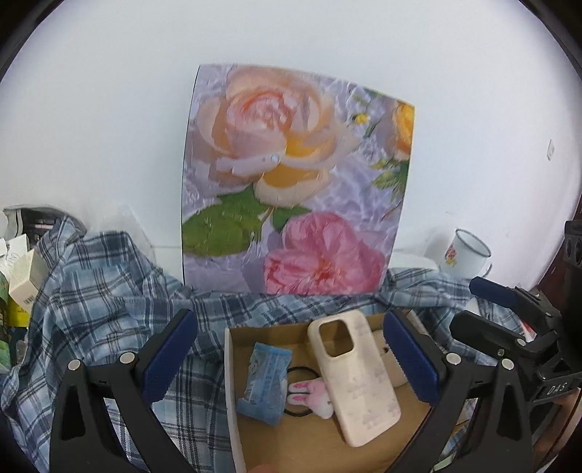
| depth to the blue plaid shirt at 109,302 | 18.8 centimeters |
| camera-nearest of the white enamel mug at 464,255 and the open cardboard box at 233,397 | the open cardboard box |
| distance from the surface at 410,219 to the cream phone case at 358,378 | 35.8 centimeters |
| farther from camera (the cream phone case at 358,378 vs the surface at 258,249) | the surface at 258,249 |
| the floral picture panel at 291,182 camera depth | 25.7 centimeters |
